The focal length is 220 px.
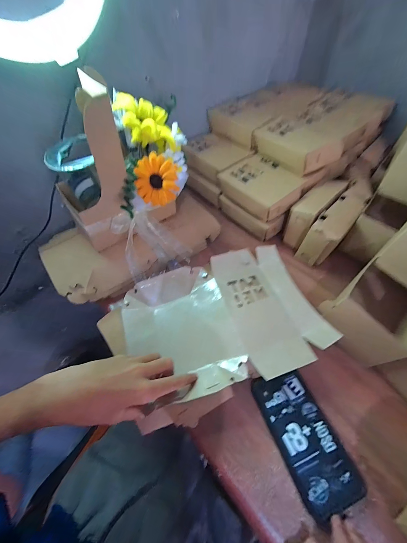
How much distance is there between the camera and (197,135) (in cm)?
57.1

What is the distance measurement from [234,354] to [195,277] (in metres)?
0.144

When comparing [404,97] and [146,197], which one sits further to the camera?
[404,97]

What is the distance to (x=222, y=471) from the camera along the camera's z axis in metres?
0.267

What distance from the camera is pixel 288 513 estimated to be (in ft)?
0.788

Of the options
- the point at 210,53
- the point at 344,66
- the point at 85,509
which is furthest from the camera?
the point at 344,66

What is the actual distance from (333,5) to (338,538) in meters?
1.001

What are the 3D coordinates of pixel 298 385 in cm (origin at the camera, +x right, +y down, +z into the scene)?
(13.4, 16.2, 30.9)

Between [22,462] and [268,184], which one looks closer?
[268,184]

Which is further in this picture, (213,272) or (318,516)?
(213,272)

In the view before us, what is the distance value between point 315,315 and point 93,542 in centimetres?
43.5

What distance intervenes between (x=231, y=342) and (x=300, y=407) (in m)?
0.122

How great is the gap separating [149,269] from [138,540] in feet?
1.308

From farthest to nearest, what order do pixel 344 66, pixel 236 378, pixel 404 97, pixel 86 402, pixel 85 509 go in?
pixel 344 66
pixel 404 97
pixel 85 509
pixel 236 378
pixel 86 402

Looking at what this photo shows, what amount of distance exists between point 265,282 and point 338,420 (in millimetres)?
215

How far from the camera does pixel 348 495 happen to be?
0.794 feet

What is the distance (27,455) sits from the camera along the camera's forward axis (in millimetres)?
612

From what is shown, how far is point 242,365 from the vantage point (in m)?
0.304

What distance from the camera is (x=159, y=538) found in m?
0.311

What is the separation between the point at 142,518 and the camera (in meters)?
0.327

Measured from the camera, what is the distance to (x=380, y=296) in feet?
1.332

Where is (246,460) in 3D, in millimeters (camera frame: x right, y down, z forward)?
(53, 233, 267)

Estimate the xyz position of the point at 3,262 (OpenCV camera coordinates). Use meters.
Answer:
(-0.488, -0.023, 0.530)
